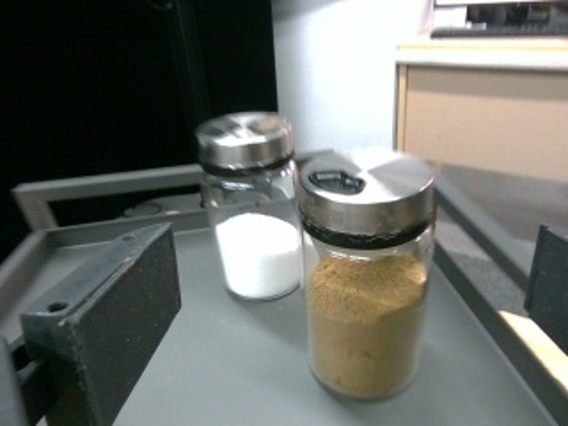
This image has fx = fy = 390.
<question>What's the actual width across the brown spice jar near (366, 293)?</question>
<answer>5.3cm</answer>
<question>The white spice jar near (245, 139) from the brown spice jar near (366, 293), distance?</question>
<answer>10.9cm</answer>
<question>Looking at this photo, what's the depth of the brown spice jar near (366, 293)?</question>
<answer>16.3cm</answer>
